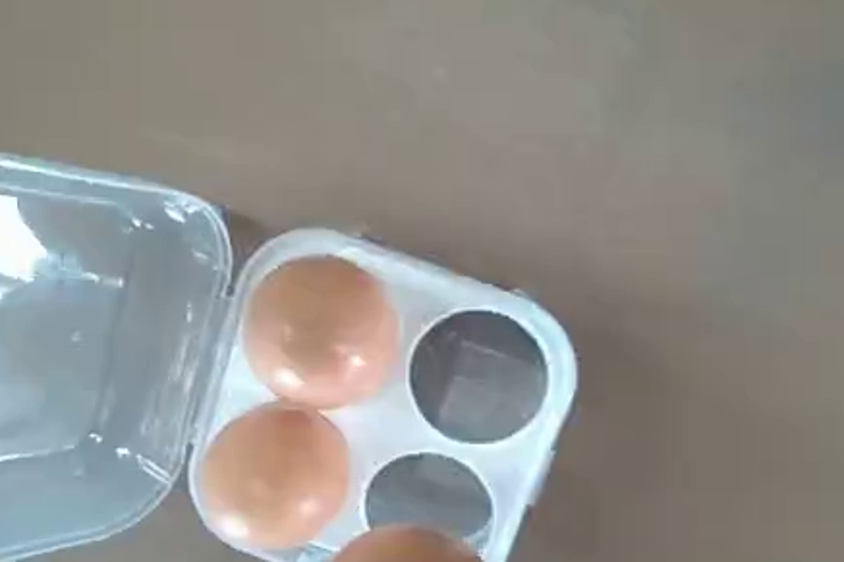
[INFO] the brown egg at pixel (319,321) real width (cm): 4
